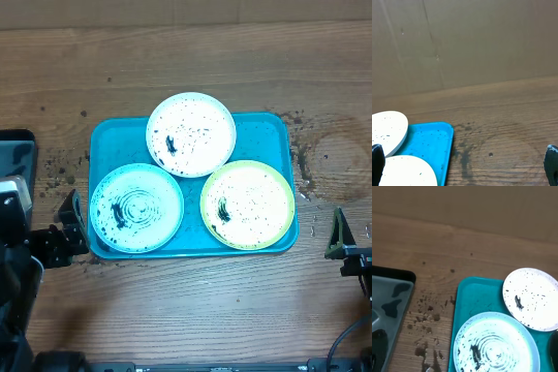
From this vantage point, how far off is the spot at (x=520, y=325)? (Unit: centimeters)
39.7 centimeters.
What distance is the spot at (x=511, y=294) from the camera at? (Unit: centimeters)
45.7 centimeters.
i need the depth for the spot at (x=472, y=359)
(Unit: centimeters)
35.6 centimeters.
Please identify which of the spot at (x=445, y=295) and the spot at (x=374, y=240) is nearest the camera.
The spot at (x=445, y=295).
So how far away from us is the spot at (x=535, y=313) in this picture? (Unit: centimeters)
43.6 centimeters.
